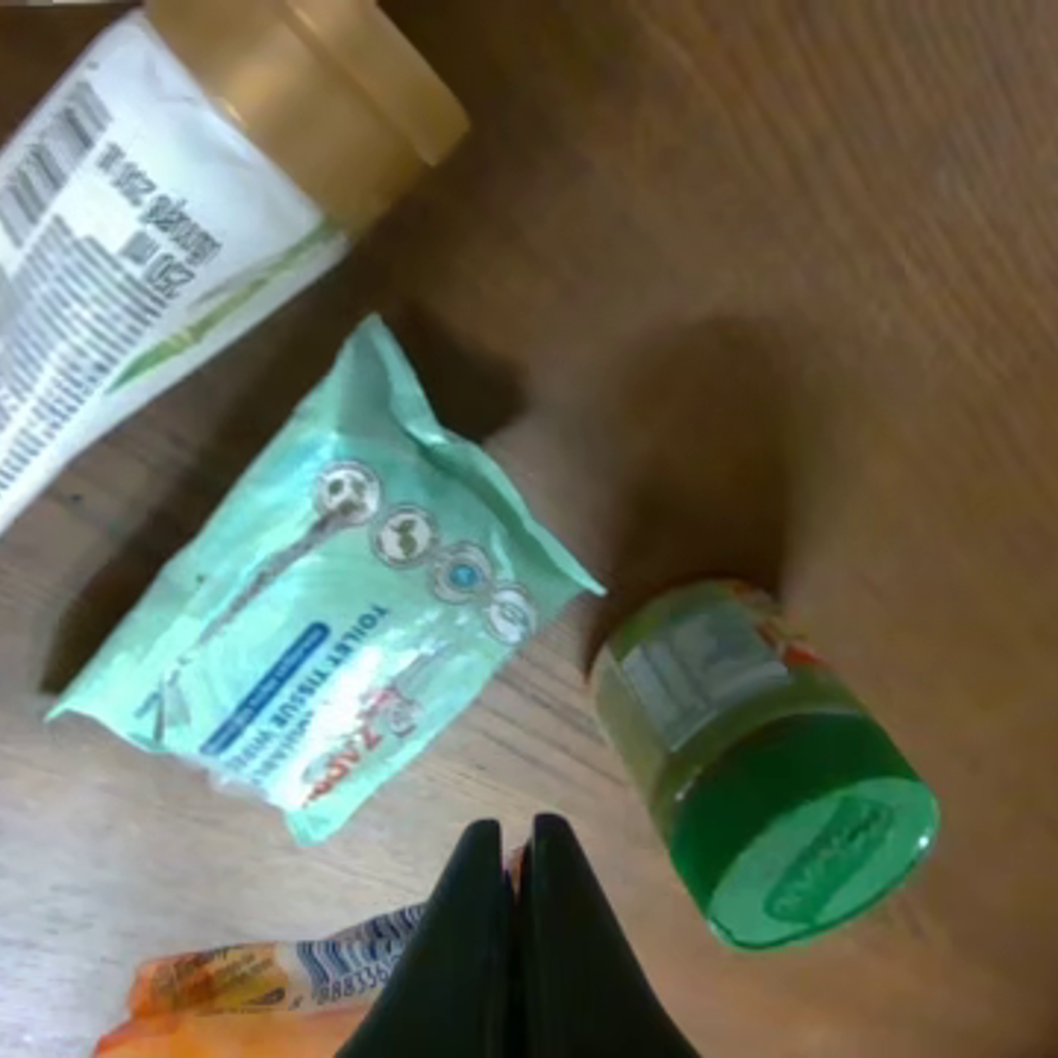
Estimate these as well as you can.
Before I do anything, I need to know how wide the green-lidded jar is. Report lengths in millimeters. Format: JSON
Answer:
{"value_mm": 61}
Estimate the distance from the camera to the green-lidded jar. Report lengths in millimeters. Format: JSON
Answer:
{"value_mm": 231}
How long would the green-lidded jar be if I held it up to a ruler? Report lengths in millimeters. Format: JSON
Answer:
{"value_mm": 103}
